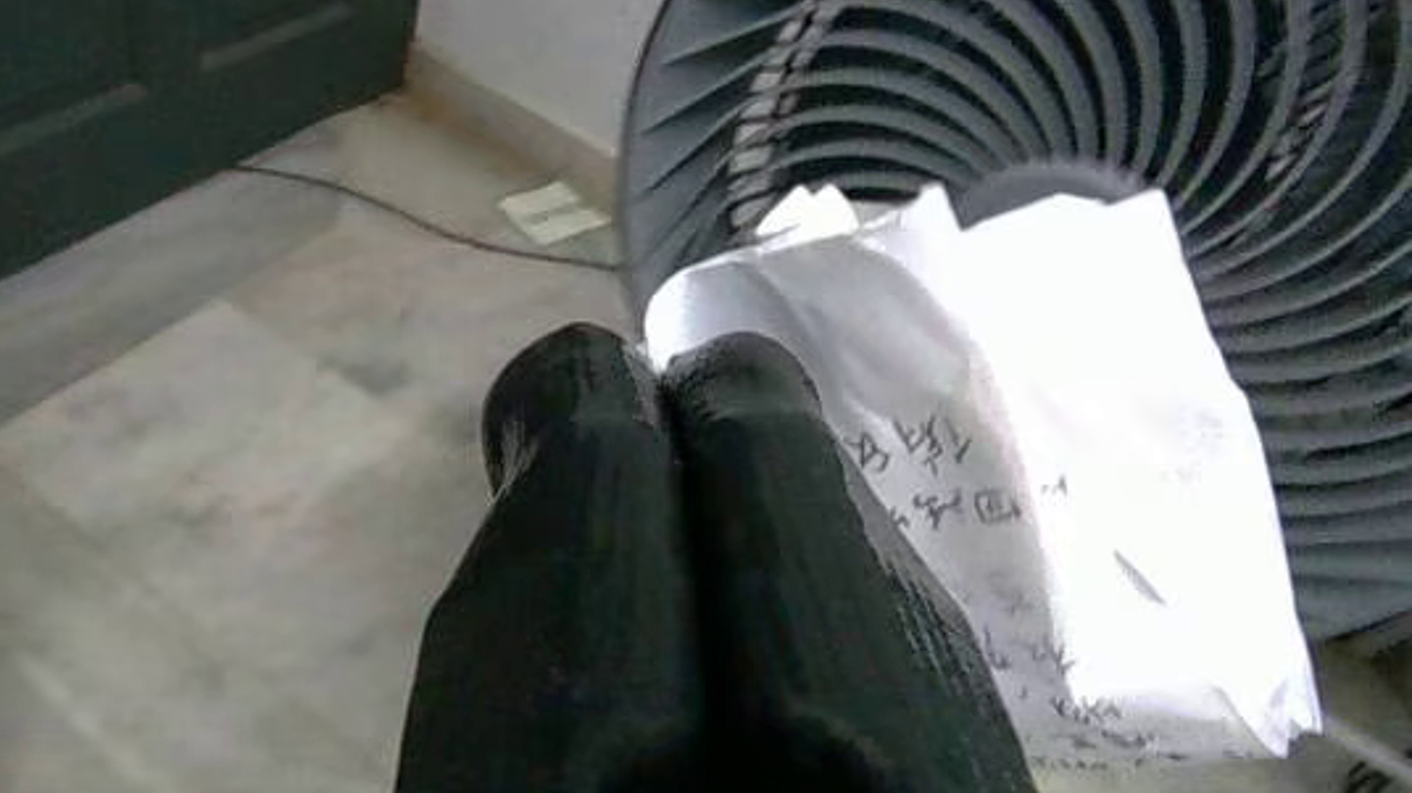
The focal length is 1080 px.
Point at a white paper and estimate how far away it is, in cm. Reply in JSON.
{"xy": [1028, 391], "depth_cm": 9.9}
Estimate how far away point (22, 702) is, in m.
0.81
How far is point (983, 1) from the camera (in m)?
0.26
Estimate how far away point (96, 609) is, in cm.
85.8
